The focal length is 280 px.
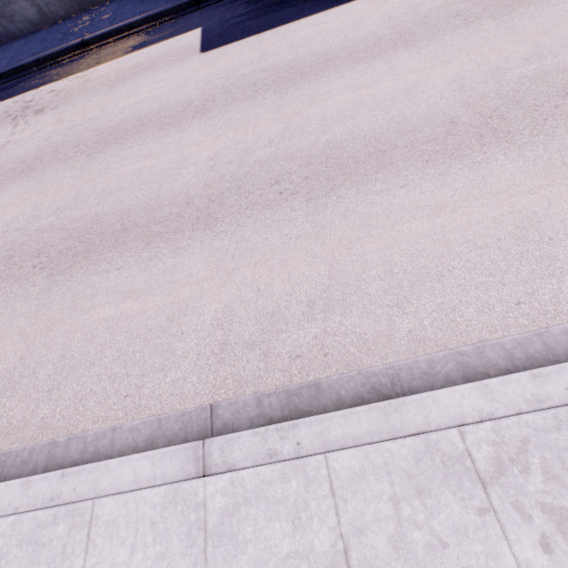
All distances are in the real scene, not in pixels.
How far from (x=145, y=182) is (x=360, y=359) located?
5.70m

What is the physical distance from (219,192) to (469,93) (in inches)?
196

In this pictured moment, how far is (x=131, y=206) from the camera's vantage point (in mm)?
5816

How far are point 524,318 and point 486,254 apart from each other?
2.95ft

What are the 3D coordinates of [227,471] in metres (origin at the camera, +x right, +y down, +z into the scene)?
(-0.56, 1.88, 2.85)

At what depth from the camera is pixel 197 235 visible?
4977 millimetres

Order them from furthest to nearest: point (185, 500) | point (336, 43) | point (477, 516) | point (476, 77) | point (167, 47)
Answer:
1. point (167, 47)
2. point (336, 43)
3. point (476, 77)
4. point (185, 500)
5. point (477, 516)

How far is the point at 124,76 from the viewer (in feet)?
30.8

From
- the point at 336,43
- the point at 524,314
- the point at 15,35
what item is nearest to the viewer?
the point at 524,314

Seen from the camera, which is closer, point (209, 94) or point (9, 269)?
point (9, 269)

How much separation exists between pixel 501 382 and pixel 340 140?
464 centimetres

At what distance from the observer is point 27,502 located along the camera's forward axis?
3113mm

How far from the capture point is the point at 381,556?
2.31 meters

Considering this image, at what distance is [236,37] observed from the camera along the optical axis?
29.2ft

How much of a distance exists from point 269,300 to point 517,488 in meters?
3.08

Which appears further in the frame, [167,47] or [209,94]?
[167,47]

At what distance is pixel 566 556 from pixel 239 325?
358 cm

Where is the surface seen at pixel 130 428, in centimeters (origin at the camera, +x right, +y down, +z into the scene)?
(-189, 177, 349)

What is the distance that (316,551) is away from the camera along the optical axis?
2414 mm

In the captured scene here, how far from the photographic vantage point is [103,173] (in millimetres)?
6691

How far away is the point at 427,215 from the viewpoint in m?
4.14

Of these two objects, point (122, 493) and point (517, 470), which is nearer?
point (517, 470)

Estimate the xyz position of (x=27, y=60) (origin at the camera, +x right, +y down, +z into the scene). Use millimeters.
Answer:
(-10743, -9333, 11875)
